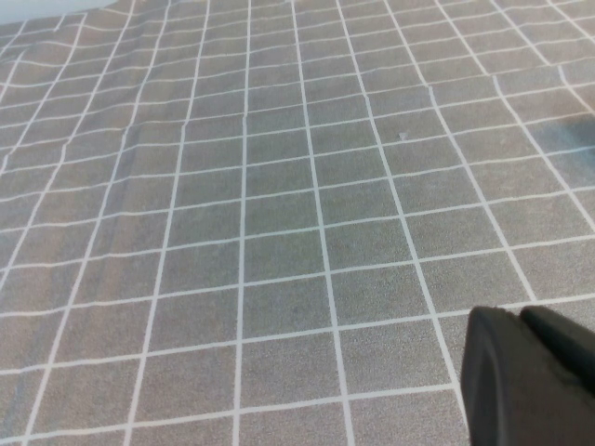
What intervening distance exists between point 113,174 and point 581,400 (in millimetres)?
389

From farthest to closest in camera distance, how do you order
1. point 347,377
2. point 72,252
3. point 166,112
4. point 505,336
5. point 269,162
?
point 166,112 → point 269,162 → point 72,252 → point 347,377 → point 505,336

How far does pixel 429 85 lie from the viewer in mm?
445

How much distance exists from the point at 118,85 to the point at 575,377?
1.730ft

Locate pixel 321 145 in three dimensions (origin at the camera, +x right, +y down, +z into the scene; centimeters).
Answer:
(2.0, -6.2, 40.5)

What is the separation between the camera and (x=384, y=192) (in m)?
0.35

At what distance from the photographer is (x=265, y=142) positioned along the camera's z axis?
0.42m

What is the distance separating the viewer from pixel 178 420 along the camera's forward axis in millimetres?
255

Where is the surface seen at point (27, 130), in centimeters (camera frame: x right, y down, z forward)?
(-23.6, -8.9, 50.1)

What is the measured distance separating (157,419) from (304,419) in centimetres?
6.8

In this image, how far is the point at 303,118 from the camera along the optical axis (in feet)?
1.43

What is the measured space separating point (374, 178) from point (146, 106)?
0.783 feet

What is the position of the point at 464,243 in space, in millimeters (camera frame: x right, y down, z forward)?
(93, 7, 309)

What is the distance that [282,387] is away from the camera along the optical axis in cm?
25.9

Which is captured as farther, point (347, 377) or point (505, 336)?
point (347, 377)

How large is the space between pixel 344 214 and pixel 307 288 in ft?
0.21

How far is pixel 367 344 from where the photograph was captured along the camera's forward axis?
0.882 feet

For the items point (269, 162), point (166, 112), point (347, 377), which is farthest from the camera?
point (166, 112)

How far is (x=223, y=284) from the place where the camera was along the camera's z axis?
31.4 cm

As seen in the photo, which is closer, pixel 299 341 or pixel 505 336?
pixel 505 336

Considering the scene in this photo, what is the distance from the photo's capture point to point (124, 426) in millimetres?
258

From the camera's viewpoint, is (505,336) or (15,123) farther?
(15,123)

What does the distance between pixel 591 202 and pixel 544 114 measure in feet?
0.31
